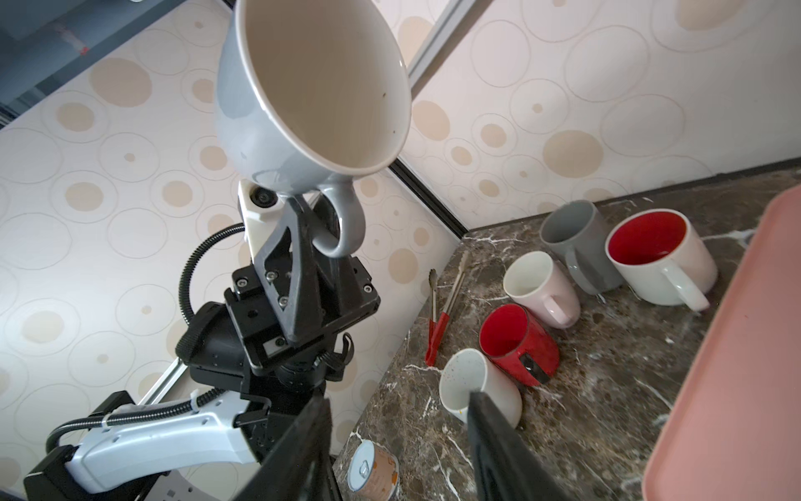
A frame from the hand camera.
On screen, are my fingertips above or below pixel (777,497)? Above.
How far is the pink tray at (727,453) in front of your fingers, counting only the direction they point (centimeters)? 8 cm.
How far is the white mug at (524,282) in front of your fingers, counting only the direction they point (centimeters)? 32 cm.
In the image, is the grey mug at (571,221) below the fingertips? No.
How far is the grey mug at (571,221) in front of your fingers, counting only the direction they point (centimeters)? 34 cm.
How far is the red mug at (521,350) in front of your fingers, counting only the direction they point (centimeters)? 22 cm.
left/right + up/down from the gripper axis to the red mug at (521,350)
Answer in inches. Right 7 in / down 8 in.
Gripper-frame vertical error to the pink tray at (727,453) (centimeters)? Down 17 cm.
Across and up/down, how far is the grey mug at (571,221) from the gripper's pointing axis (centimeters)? Right 27 cm / down 7 cm.
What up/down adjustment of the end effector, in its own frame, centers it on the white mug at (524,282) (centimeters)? Down 17 cm.
